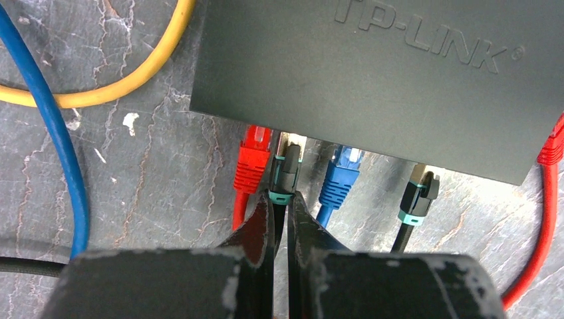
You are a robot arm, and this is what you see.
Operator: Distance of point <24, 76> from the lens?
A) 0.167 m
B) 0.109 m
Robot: B)
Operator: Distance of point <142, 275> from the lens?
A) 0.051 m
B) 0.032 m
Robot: B)
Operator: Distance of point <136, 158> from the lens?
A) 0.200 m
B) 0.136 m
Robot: B)
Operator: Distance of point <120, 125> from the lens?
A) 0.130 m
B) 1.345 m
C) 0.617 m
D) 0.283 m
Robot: A)
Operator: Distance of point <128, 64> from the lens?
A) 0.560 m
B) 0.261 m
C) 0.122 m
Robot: C)
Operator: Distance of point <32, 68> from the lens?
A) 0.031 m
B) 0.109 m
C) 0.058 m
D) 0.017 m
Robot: B)
